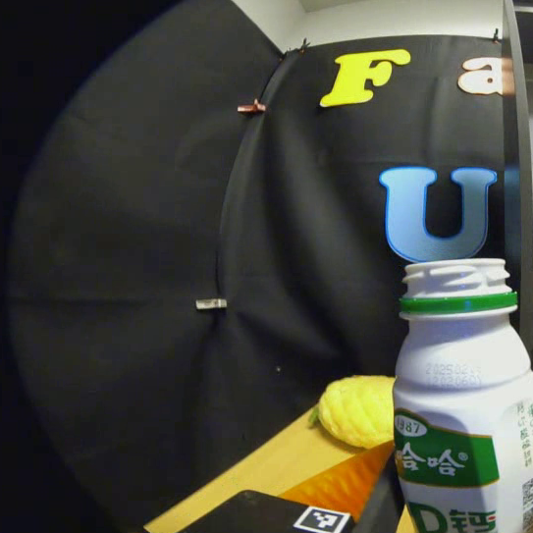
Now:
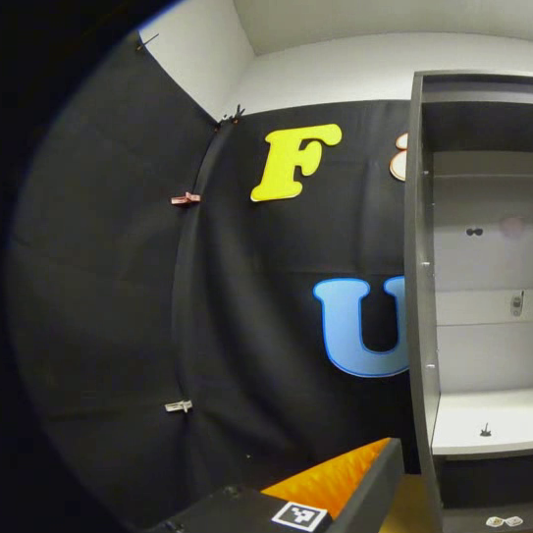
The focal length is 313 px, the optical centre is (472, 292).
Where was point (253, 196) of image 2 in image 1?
[323, 102]
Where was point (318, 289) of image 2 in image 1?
[384, 176]
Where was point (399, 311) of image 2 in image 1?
[467, 198]
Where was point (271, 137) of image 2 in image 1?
[341, 59]
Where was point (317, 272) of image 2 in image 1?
[385, 161]
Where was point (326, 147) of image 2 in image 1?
[396, 66]
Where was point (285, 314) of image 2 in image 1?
[345, 202]
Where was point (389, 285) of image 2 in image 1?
[456, 174]
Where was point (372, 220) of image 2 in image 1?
[443, 120]
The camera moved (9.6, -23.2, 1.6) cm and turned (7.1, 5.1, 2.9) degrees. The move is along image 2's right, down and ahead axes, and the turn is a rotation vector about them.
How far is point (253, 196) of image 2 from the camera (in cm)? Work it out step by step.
Same point in image 1: (323, 102)
Lens distortion: too large to triangulate
Depth by eye ≈ 77.4 cm
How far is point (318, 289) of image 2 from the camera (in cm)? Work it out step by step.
Same point in image 1: (384, 176)
Lens distortion: too large to triangulate
Depth by eye ≈ 78.5 cm
